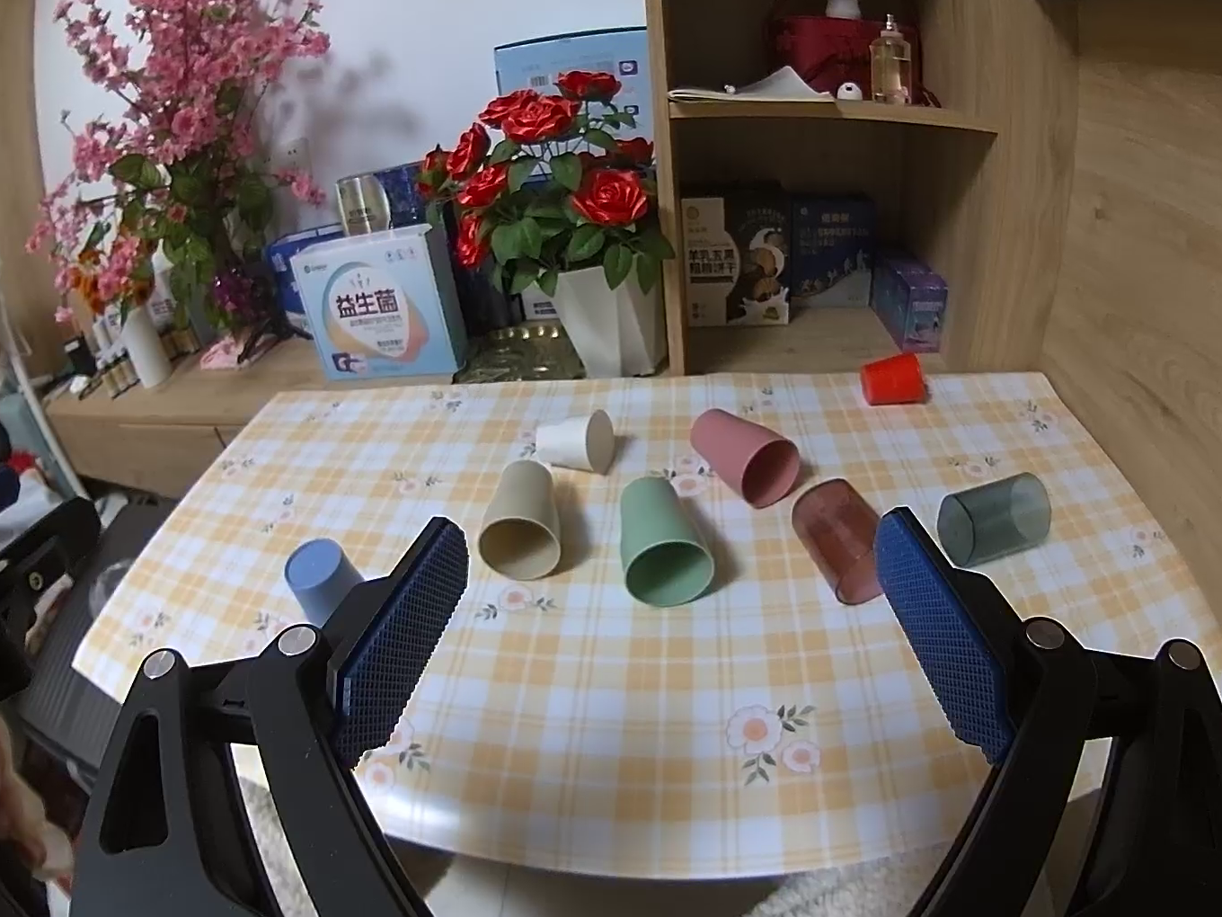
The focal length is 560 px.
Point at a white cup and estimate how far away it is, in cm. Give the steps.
Location: (582, 444)
Edges: (536, 442), (614, 442)
Size in pixels = 614 − 536 = 78 px
Real size ≈ 8.2 cm
Distance from the camera = focal length × real size ÷ size in pixels = 560 × 8.2 ÷ 78 = 58.9 cm
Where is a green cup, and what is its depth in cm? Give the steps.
Location: (667, 561)
Edges: (621, 549), (699, 534)
Size in pixels = √((699 − 621)² + (549 − 534)²) = 79 px
Real size ≈ 6.1 cm
Distance from the camera = focal length × real size ÷ size in pixels = 560 × 6.1 ÷ 79 = 43.2 cm
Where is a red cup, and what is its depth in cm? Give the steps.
Location: (762, 485)
Edges: (722, 479), (766, 428)
Size in pixels = √((766 − 722)² + (479 − 428)²) = 67 px
Real size ≈ 6.3 cm
Distance from the camera = focal length × real size ÷ size in pixels = 560 × 6.3 ÷ 67 = 52.7 cm
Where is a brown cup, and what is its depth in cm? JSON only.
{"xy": [836, 525], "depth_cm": 41.7}
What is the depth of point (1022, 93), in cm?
51.8
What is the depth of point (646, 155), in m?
0.698
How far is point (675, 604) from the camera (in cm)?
42.7
